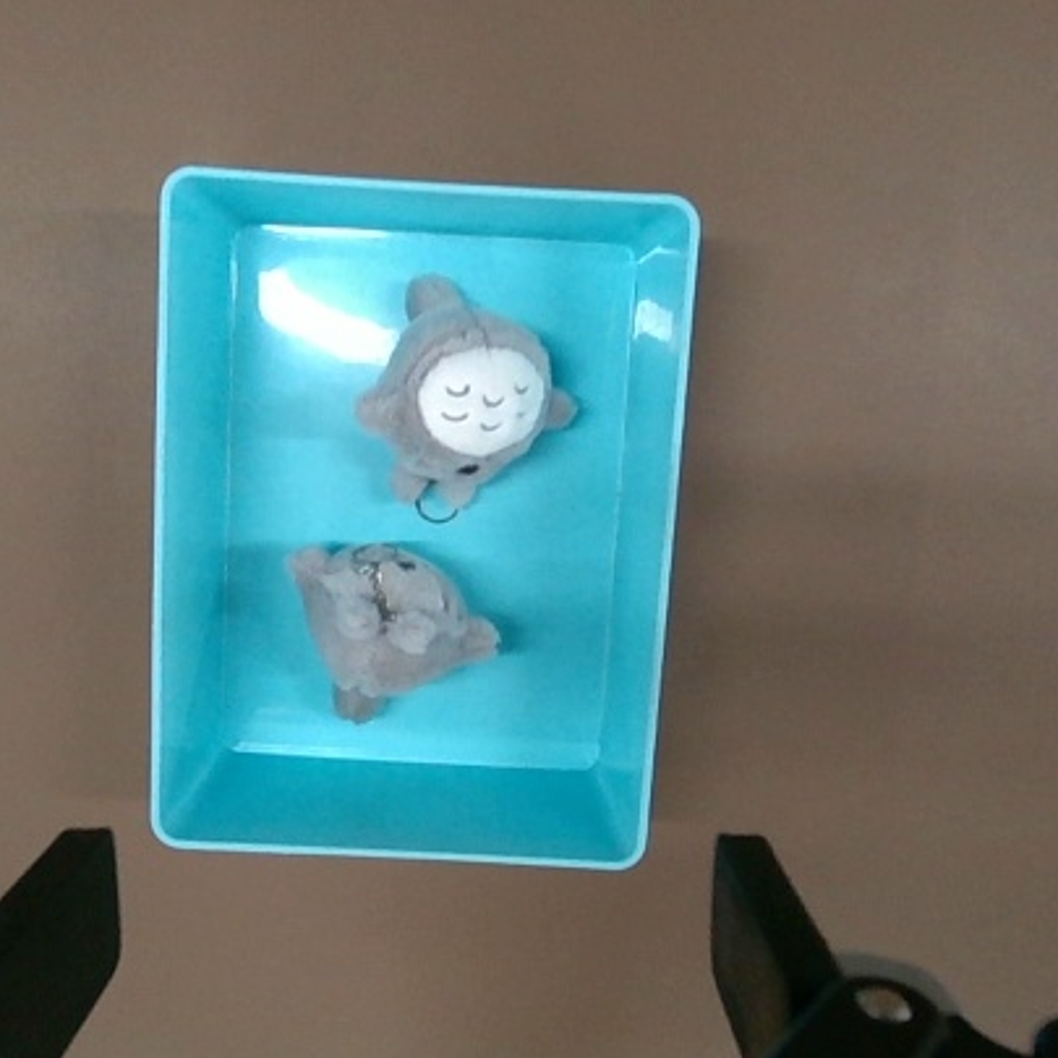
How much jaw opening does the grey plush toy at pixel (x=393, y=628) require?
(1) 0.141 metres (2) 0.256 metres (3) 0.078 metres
(3) 0.078 metres
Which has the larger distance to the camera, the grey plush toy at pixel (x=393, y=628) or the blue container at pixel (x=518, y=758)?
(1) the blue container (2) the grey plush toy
(1) the blue container
